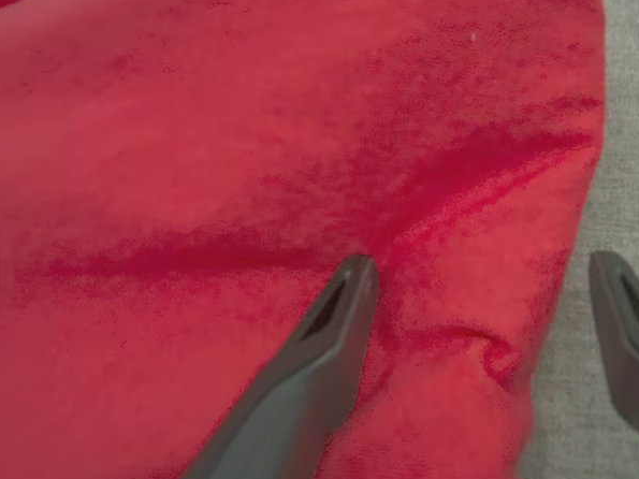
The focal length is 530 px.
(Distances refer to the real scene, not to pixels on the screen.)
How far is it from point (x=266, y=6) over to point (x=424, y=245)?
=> Roughly 5.5 cm.
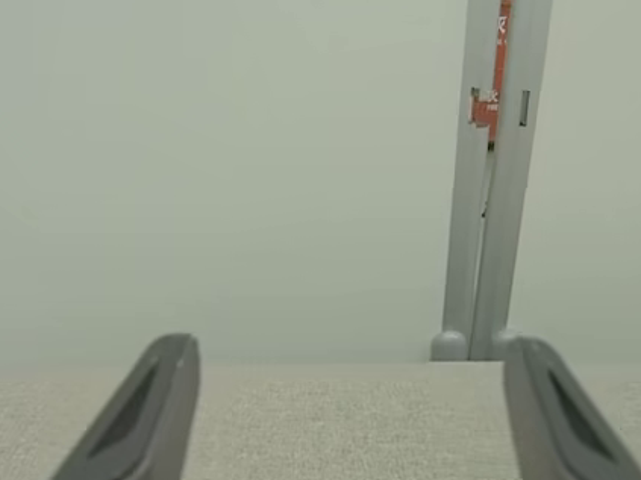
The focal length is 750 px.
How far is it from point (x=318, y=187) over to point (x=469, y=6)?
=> Roughly 21.7 cm.
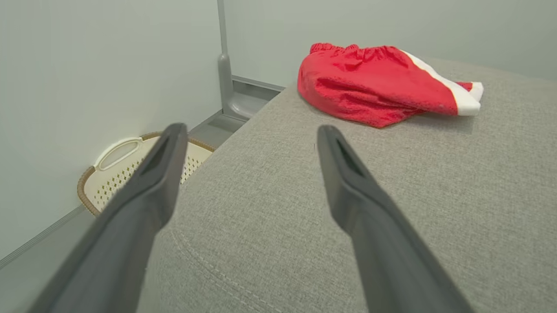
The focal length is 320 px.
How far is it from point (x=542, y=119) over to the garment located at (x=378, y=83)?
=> Roughly 17.9 cm.
